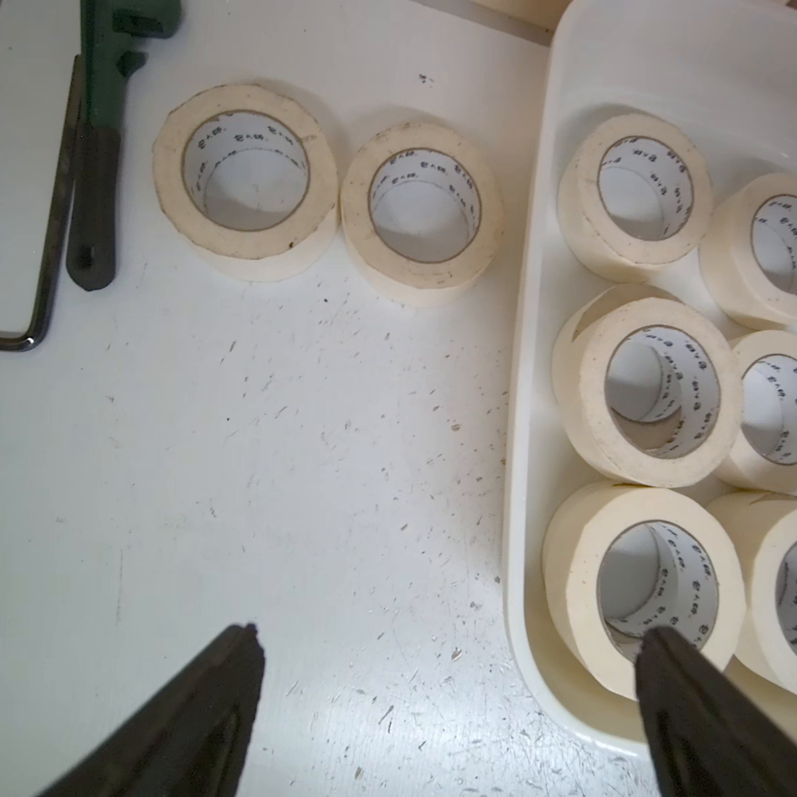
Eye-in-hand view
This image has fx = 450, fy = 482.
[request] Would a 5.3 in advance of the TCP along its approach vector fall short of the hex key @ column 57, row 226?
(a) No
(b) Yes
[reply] b
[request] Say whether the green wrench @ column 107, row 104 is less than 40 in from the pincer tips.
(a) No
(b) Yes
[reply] b
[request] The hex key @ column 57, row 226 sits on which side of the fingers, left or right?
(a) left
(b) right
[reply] a
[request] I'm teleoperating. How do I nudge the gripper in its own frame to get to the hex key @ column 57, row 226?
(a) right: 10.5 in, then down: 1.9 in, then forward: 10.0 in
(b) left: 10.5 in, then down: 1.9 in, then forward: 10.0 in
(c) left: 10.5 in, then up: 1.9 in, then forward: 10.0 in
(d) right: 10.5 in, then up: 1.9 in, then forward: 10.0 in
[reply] c
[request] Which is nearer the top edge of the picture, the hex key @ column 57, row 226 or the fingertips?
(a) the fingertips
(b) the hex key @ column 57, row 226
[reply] b
